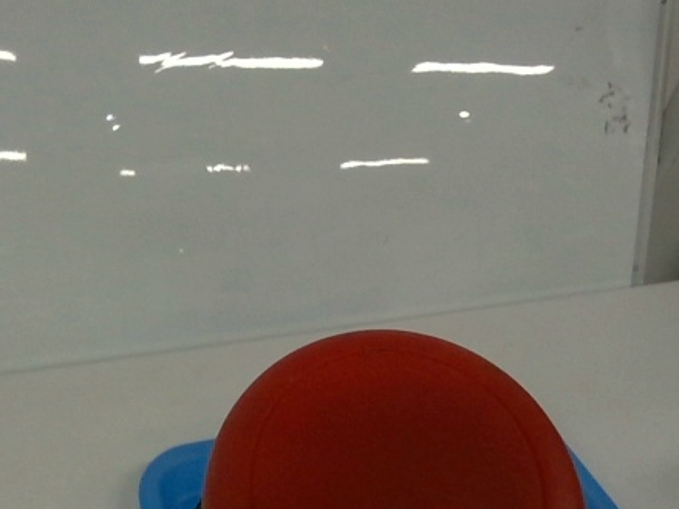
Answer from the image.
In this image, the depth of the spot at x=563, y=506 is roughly 63 millimeters.
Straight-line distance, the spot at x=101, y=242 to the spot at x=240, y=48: 206 millimeters.
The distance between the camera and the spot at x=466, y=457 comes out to 65 millimeters.
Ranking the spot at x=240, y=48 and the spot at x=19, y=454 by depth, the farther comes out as the spot at x=240, y=48.
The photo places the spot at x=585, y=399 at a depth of 613 millimeters.
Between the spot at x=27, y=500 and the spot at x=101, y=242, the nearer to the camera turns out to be the spot at x=27, y=500.
